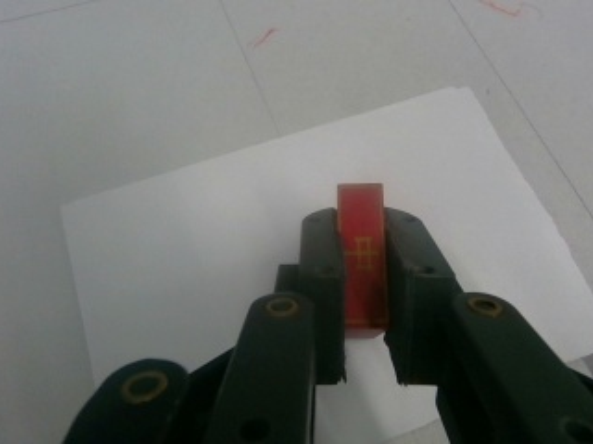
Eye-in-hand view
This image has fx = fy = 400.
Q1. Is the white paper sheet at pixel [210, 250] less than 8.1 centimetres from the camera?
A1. no

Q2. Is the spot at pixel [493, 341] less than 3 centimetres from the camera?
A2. no

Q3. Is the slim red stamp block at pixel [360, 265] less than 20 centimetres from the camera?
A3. yes

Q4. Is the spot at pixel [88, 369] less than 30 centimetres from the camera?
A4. yes

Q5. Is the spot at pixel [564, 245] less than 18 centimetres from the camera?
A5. yes

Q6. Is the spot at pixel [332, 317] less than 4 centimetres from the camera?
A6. no

